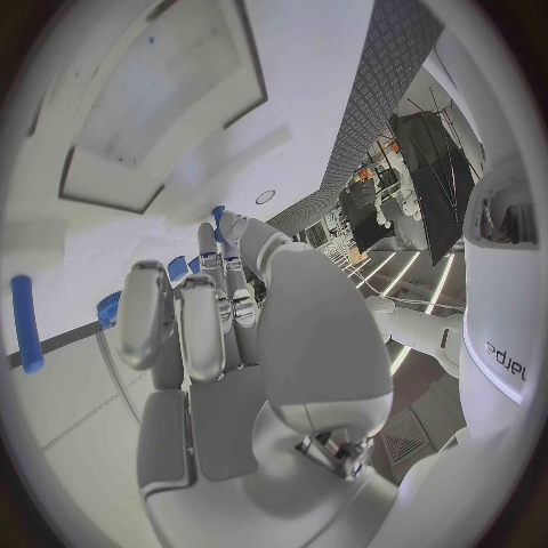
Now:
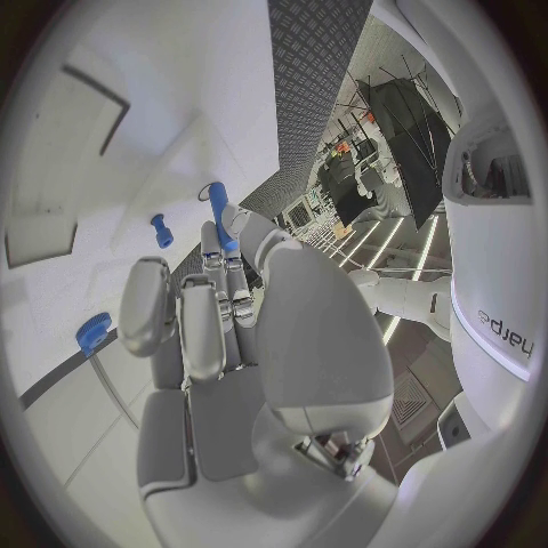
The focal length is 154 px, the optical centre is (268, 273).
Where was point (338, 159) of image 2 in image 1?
[360, 184]
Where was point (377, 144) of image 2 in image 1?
[399, 175]
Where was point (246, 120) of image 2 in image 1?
[315, 137]
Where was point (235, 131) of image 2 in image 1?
[305, 145]
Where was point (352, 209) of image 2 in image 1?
[369, 236]
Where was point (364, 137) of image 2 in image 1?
[388, 166]
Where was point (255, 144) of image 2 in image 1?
[313, 160]
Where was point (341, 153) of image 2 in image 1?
[364, 179]
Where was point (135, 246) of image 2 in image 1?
[186, 226]
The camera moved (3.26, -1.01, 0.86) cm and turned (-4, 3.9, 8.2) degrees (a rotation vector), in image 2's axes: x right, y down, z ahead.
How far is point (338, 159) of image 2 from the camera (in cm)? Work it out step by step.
In image 1: (360, 184)
Lens distortion: too large to triangulate
Estimated depth ≈ 135.4 cm
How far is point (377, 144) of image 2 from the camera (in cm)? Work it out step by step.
In image 1: (399, 175)
Lens distortion: too large to triangulate
Estimated depth ≈ 148.8 cm
